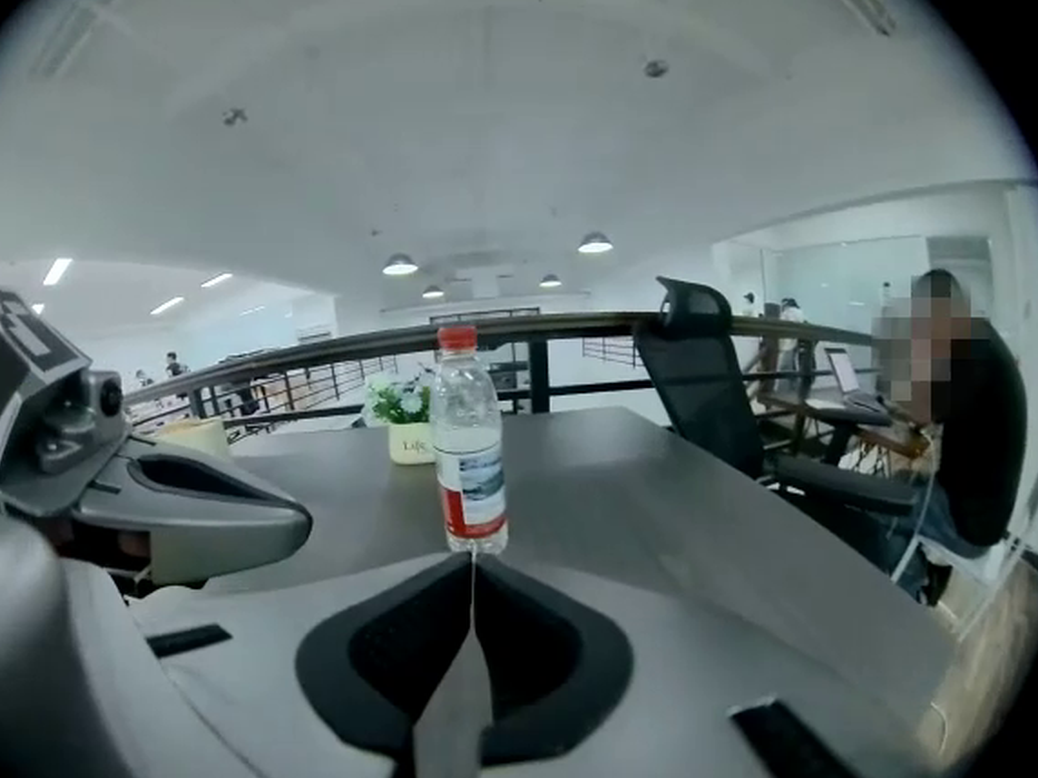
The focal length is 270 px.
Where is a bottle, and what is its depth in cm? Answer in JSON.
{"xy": [467, 439], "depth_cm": 20.5}
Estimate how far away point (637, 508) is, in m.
0.295
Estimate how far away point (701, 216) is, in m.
2.275
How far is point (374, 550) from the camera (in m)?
0.270
